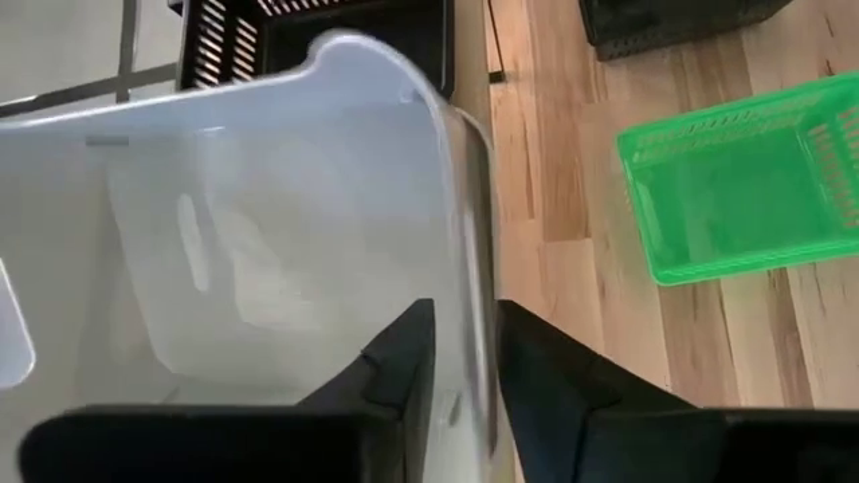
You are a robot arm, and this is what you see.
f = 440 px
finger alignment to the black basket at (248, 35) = 13 cm to the left, then 9 cm up.
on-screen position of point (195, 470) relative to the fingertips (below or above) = Below.
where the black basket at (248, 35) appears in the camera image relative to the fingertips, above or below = Above.
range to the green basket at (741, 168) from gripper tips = 33 cm.
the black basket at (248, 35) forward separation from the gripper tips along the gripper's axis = 22 cm.
